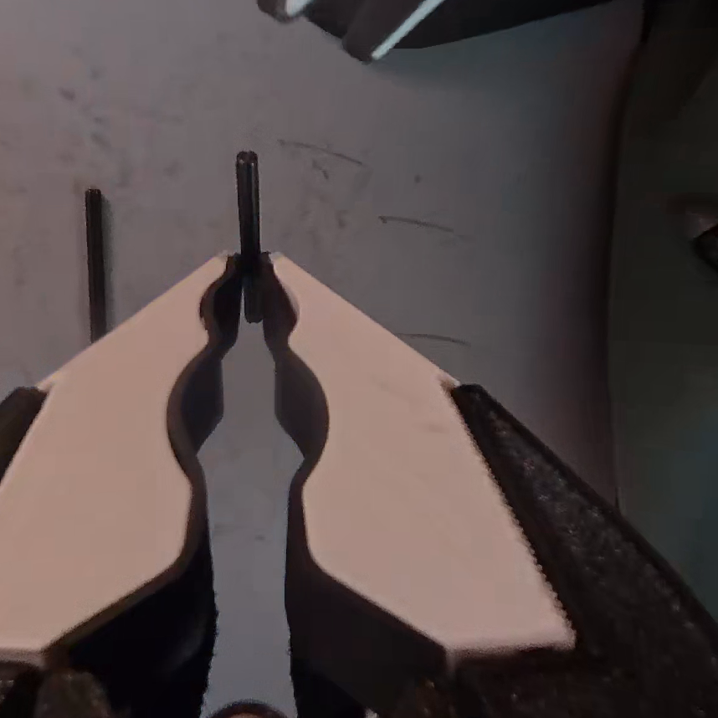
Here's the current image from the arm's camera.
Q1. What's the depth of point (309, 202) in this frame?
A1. Roughly 210 millimeters.

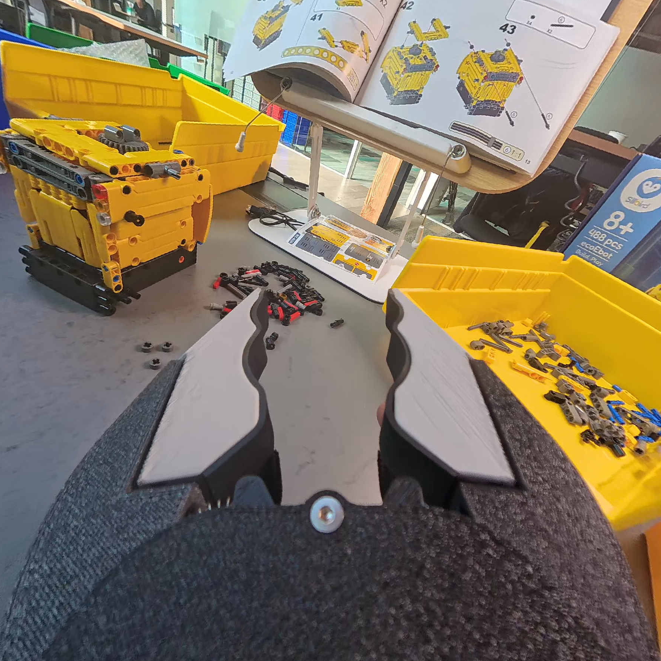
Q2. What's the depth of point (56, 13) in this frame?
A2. Roughly 2386 millimeters.

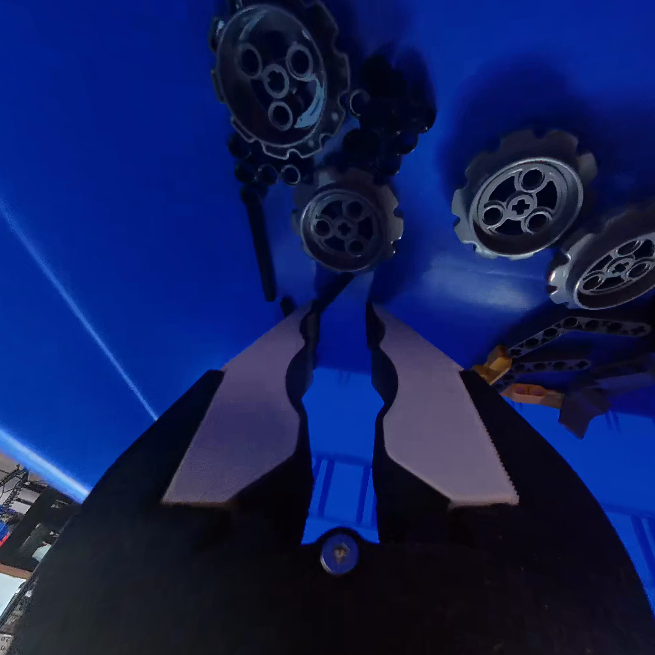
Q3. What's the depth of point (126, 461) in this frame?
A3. Roughly 72 millimeters.

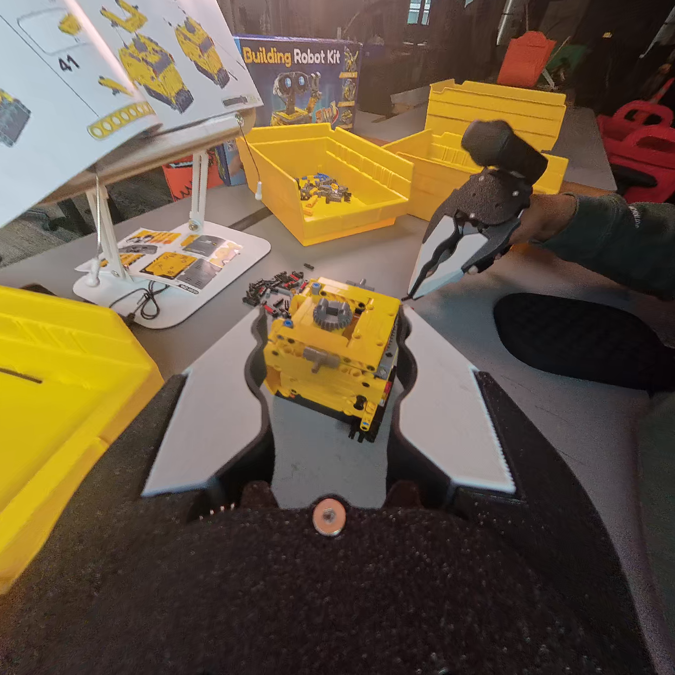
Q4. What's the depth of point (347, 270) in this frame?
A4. Roughly 424 millimeters.

